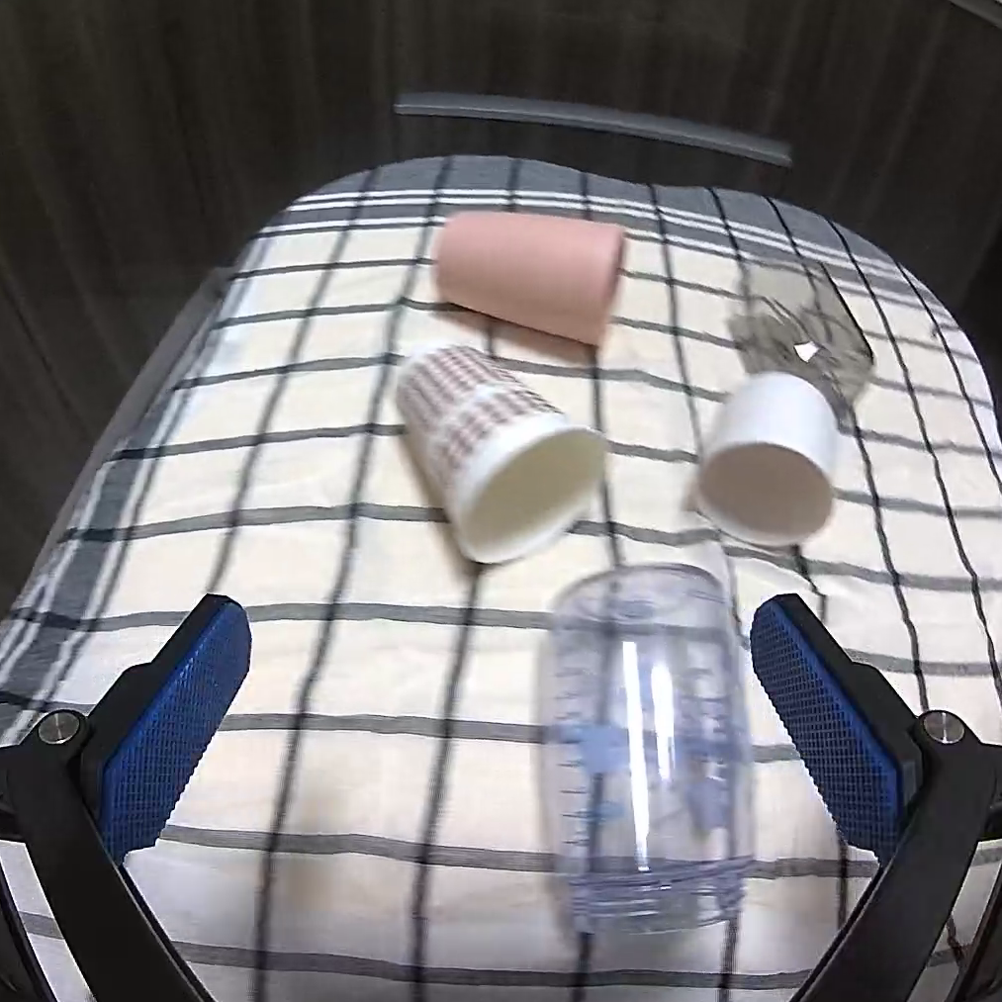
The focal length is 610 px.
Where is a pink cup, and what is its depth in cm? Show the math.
Location: (532, 271)
Edge pixels: (513, 322), (540, 216)
Size in the image = √((540 - 513)² + (322 - 216)²) = 109 px
True size ≈ 6.5 cm
Depth = focal length · true size / size in the image = 610 · 6.5 / 109 = 36.4 cm
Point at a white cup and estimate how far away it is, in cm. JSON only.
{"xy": [768, 463], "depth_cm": 24.9}
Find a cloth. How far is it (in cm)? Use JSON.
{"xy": [350, 865], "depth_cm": 17.9}
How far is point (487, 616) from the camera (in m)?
0.255
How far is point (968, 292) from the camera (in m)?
0.826
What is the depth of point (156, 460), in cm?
29.7
